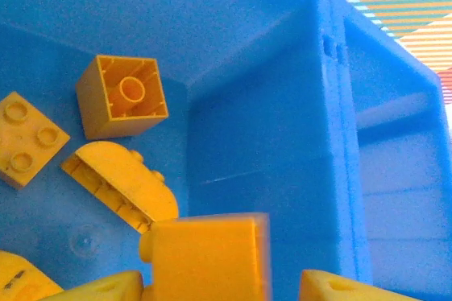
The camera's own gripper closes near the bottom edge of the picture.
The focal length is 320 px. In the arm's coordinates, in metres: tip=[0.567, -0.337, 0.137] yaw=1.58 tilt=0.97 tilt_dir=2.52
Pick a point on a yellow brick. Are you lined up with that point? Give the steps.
Yellow brick: pixel (208, 296)
Where the gripper would land, going straight down: (221, 288)
Gap right in the picture ≈ -0.011 m
Gap up in the picture ≈ -0.001 m
Picture right, in the arm's axes = (cos(yaw), sin(yaw)) = (cos(1.58), sin(1.58)) = (-0.009, 1.000)
Picture up, in the arm's axes = (-sin(yaw), cos(yaw)) = (-1.000, -0.009)
Move = gap right · picture right + gap up · picture up = -0.011 · (-0.009, 1.000) + (-0.001) · (-1.000, -0.009) = (0.001, -0.011) m
Target = tip + move = (0.567, -0.337) + (0.001, -0.011) = (0.568, -0.348) m
Distance to move = √(0.001² + (-0.011)²) = 0.011 m
Lined up (within 0.02 m)? 0.011 < 0.02, so yes
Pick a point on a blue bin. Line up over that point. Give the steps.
Blue bin: pixel (306, 121)
Where the gripper would land, going straight down: (221, 288)
Gap right in the picture ≈ 0.055 m
Gap up in the picture ≈ 0.069 m
Picture right, in the arm's axes = (cos(yaw), sin(yaw)) = (cos(1.58), sin(1.58)) = (-0.009, 1.000)
Picture up, in the arm's axes = (-sin(yaw), cos(yaw)) = (-1.000, -0.009)
Move = gap right · picture right + gap up · picture up = 0.055 · (-0.009, 1.000) + 0.069 · (-1.000, -0.009) = (-0.069, 0.054) m
Target = tip + move = (0.567, -0.337) + (-0.069, 0.054) = (0.498, -0.283) m
Distance to move = √((-0.069)² + 0.054²) = 0.088 m
Lined up before the move (within 0.02 m)? 0.088 ≥ 0.02, so no
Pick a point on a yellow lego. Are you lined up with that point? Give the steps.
Yellow lego: pixel (12, 139)
Where the gripper would land, going straight down: (221, 288)
Gap right in the picture ≈ -0.049 m
Gap up in the picture ≈ 0.059 m
Picture right, in the arm's axes = (cos(yaw), sin(yaw)) = (cos(1.58), sin(1.58)) = (-0.009, 1.000)
Picture up, in the arm's axes = (-sin(yaw), cos(yaw)) = (-1.000, -0.009)
Move = gap right · picture right + gap up · picture up = -0.049 · (-0.009, 1.000) + 0.059 · (-1.000, -0.009) = (-0.059, -0.050) m
Target = tip + move = (0.567, -0.337) + (-0.059, -0.050) = (0.508, -0.387) m
Distance to move = √((-0.059)² + (-0.050)²) = 0.077 m
Lined up (within 0.02 m)? 0.077 ≥ 0.02, so no
